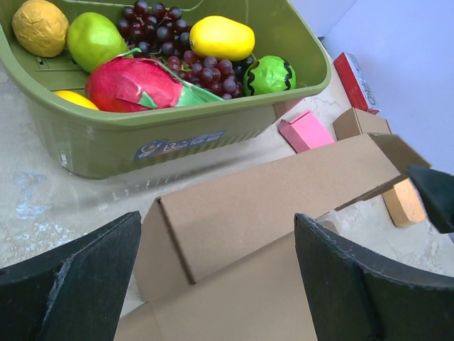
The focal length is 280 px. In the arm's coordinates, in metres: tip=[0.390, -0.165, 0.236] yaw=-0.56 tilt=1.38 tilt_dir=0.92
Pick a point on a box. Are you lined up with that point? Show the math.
Box: pixel (305, 133)
Where the gripper would land if lowered vertically: (188, 241)
Gap right in the image ≈ 0.257 m
Gap up in the image ≈ 0.278 m
Image right, in the arm's axes = (cos(yaw), sin(yaw)) = (cos(-0.56), sin(-0.56)) = (0.847, -0.531)
Image up, in the arm's axes = (-sin(yaw), cos(yaw)) = (0.531, 0.847)
Move = gap right × image right + gap up × image up = 0.257 × (0.847, -0.531) + 0.278 × (0.531, 0.847) = (0.365, 0.099) m
Goal = tip + move = (0.390, -0.165) + (0.365, 0.099) = (0.755, -0.066) m
Distance to move = √(0.365² + 0.099²) = 0.378 m
Lined up (within 0.02 m)? 0.378 ≥ 0.02, so no
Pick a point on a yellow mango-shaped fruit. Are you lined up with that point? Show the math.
Yellow mango-shaped fruit: pixel (216, 35)
Where the gripper would land if lowered vertically: (188, 241)
Gap right in the image ≈ 0.033 m
Gap up in the image ≈ 0.313 m
Image right, in the arm's axes = (cos(yaw), sin(yaw)) = (cos(-0.56), sin(-0.56)) = (0.847, -0.531)
Image up, in the arm's axes = (-sin(yaw), cos(yaw)) = (0.531, 0.847)
Move = gap right × image right + gap up × image up = 0.033 × (0.847, -0.531) + 0.313 × (0.531, 0.847) = (0.194, 0.248) m
Goal = tip + move = (0.390, -0.165) + (0.194, 0.248) = (0.584, 0.083) m
Distance to move = √(0.194² + 0.248²) = 0.315 m
Lined up (within 0.02 m)? 0.315 ≥ 0.02, so no
